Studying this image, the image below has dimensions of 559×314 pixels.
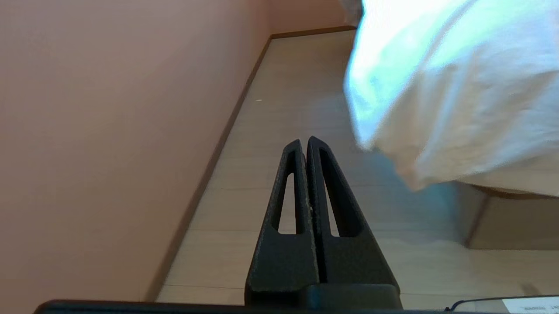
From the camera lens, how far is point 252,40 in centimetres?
204.1

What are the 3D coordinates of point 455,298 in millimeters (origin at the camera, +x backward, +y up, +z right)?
(-689, -337, 427)

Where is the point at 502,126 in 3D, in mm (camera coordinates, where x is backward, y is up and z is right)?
(-416, 50, 328)

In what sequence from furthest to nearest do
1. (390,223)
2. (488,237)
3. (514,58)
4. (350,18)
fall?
(350,18) > (390,223) > (488,237) > (514,58)

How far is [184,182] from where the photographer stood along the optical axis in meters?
1.025

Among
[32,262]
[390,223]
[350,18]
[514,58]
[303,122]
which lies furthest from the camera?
[350,18]

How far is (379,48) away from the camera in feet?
1.699

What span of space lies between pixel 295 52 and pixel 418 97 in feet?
6.508

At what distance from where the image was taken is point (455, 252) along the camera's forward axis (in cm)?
77.3

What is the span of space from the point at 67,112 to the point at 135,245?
378 millimetres

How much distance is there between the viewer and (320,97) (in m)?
1.621

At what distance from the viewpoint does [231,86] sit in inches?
61.96

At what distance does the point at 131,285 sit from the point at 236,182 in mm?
536

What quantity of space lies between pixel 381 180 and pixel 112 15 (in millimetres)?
975

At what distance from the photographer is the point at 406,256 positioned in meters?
0.792

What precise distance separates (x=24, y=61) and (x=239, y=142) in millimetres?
921

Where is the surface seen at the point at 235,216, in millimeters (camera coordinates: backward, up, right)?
(-1025, -202, -163)

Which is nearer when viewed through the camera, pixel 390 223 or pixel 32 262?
pixel 32 262

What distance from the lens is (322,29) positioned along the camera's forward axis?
8.746 ft

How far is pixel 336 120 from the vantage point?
1.400 m

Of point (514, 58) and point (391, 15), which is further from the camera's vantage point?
point (391, 15)

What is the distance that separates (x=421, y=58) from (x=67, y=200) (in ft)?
2.326

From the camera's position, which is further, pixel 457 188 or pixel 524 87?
pixel 457 188
